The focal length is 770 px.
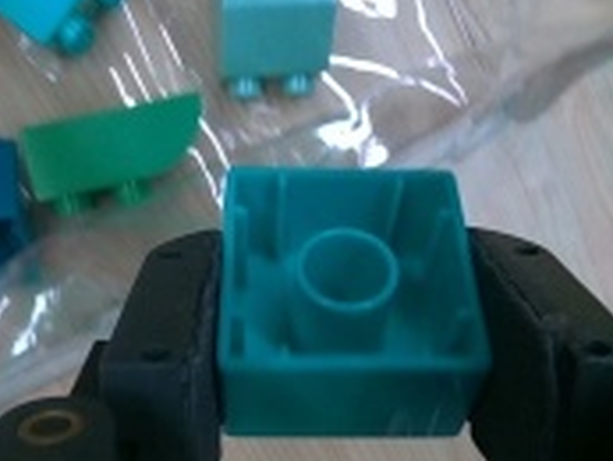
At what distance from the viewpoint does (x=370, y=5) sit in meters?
0.247

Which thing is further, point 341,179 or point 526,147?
point 526,147

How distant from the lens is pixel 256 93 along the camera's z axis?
0.738 ft

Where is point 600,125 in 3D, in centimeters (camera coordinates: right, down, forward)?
(10.0, -3.6, 26.8)

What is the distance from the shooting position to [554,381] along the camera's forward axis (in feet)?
0.240

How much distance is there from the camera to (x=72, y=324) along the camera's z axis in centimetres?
22.9

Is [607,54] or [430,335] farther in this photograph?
[607,54]

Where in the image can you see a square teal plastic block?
[345,303]

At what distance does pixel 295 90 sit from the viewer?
23.1 cm

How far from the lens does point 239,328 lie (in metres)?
0.089

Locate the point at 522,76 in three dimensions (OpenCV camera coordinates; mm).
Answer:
(72, -51, 260)

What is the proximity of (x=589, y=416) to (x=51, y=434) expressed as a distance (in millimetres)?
49

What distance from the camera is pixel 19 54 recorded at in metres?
0.223

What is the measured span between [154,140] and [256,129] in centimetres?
4.7

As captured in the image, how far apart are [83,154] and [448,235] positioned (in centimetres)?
12.7

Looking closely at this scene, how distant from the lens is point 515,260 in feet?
0.300

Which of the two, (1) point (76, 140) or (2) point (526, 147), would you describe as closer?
(1) point (76, 140)

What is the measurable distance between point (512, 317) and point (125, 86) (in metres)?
0.175
